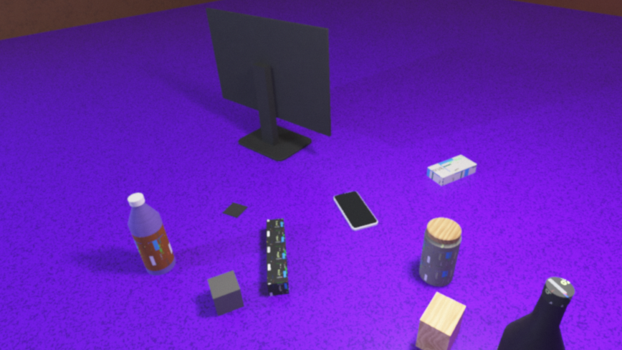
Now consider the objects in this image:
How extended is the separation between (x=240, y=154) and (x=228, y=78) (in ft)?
0.90

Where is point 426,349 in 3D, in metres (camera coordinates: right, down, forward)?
(0.209, 0.315, 0.718)

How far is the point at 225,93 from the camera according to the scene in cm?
143.8

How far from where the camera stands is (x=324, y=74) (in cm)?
108.0

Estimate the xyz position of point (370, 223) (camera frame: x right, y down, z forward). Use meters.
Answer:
(0.151, 0.122, 1.003)

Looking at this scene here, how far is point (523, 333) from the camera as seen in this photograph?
50.5 centimetres

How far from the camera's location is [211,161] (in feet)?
4.27

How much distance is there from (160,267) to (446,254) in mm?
619

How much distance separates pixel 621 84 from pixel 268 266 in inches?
65.60

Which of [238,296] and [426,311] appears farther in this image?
[238,296]

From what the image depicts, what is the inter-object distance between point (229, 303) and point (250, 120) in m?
0.87

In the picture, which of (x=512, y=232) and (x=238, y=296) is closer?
(x=238, y=296)

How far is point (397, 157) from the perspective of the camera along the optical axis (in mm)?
1264

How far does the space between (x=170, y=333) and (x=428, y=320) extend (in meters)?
0.49

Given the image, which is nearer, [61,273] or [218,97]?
[61,273]

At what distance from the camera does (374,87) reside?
1.73 meters

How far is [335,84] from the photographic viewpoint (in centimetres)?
178.2

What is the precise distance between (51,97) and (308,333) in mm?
1734

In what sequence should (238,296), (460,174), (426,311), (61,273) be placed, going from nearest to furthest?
(426,311) < (238,296) < (61,273) < (460,174)

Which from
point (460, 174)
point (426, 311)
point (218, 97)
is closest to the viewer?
point (426, 311)

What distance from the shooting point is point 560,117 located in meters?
1.43

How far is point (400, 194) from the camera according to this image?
3.638 feet

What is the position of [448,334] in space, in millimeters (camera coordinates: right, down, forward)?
(230, 266, 663)
